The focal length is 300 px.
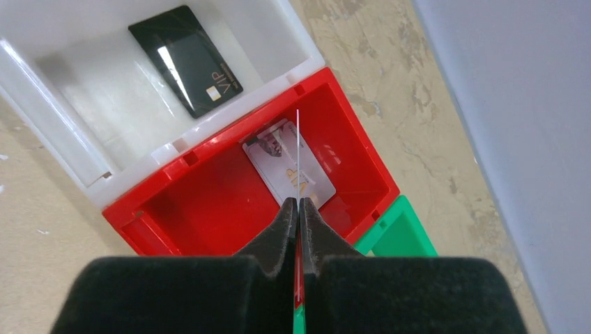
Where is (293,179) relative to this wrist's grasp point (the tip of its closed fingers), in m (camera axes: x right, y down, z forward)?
(-0.006, -0.008, 0.137)

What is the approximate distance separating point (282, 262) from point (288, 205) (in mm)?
58

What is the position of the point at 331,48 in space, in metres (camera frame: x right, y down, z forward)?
(0.033, -0.136, 0.331)

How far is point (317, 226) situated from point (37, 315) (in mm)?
211

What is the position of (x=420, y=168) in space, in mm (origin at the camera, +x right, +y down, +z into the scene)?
(150, -5, 380)

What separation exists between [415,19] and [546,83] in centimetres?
17.8

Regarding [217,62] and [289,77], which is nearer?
[289,77]

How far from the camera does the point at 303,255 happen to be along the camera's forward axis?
0.08 meters

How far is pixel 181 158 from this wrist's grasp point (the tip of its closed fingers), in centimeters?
7.3

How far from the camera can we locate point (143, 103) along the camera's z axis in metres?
0.23

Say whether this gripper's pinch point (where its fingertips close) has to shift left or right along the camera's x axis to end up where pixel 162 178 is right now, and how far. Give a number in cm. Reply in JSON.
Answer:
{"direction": "left", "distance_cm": 7.6}

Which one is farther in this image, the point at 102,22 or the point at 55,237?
the point at 102,22

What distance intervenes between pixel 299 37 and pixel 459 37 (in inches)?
11.88

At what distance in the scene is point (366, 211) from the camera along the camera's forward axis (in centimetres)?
24.0

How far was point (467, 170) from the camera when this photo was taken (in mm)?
427

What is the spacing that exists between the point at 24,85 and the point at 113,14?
0.10m

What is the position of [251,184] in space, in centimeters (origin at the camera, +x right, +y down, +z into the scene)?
(-4.4, 1.1, 27.0)

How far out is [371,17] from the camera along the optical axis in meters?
0.37

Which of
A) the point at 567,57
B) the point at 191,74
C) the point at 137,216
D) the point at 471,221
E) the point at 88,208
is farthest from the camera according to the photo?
the point at 471,221

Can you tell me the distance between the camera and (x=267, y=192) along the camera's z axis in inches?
10.86

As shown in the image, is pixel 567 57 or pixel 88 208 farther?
pixel 567 57

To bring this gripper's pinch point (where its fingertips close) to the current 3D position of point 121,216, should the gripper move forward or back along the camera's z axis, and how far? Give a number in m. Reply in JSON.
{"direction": "forward", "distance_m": 0.034}

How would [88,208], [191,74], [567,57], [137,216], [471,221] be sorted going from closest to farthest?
[137,216] → [88,208] → [191,74] → [567,57] → [471,221]

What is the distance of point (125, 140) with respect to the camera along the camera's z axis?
0.23 metres

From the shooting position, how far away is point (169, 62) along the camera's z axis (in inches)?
9.64

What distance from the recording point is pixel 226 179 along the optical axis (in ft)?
0.85

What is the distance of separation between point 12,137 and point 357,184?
0.25 meters
